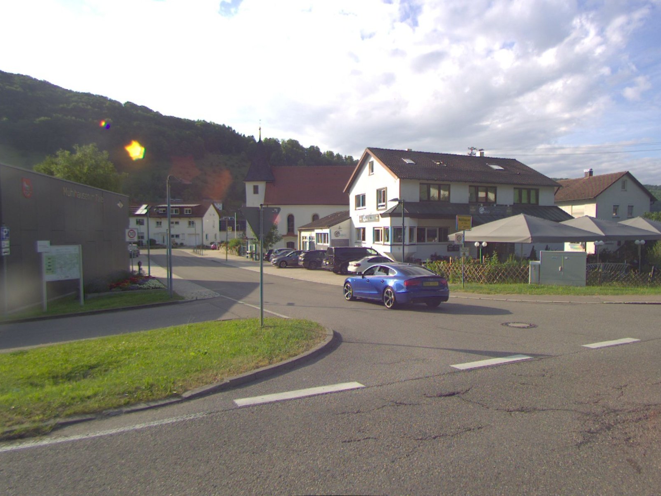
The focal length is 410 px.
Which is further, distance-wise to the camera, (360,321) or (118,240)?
(118,240)

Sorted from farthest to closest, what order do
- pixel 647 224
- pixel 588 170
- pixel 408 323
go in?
pixel 588 170, pixel 647 224, pixel 408 323

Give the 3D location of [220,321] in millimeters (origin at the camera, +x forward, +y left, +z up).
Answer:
(9330, 2500, -1613)

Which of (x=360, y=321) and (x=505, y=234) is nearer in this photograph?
(x=360, y=321)

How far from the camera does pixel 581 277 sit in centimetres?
1805

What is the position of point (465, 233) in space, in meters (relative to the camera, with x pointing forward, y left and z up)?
(23.74, -7.94, 0.81)

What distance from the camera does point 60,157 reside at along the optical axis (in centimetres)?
5355

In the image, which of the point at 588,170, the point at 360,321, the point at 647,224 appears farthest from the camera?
the point at 588,170

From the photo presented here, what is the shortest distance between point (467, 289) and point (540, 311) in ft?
23.3

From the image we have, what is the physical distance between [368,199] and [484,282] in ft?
61.3

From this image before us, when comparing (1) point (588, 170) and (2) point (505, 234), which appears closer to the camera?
(2) point (505, 234)

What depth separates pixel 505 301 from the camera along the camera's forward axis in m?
13.2

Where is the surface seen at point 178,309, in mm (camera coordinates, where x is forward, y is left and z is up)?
(13560, 5017, -1960)

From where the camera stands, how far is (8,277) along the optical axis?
55.2 ft

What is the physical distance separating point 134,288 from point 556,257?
1966 centimetres

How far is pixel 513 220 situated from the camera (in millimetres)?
22489

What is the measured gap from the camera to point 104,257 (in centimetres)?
2656

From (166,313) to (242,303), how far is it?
237 centimetres

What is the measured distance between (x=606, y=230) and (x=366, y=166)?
768 inches

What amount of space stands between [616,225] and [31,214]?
31412 millimetres

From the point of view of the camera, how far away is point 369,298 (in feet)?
47.2

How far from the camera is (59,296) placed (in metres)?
19.1

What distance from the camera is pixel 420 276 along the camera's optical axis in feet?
37.6
